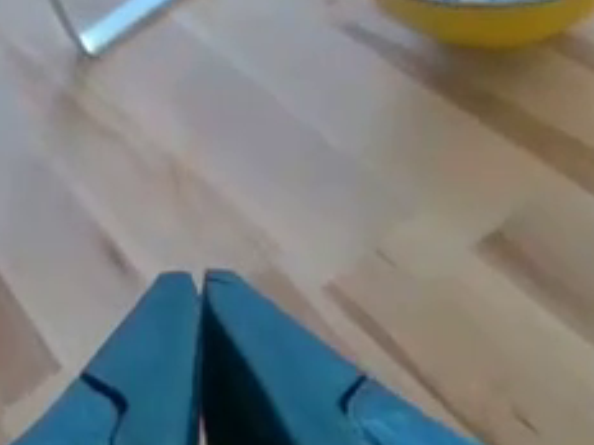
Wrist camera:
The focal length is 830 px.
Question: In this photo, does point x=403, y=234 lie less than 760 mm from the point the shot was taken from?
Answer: Yes.

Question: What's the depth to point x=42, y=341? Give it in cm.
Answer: Estimated at 30.3 cm.

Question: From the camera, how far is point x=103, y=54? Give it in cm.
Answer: Depth: 38.3 cm.

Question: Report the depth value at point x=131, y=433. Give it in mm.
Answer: About 64 mm from the camera.

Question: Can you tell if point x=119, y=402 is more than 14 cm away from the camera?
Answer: No.

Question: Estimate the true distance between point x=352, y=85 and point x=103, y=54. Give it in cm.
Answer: approx 12.0 cm

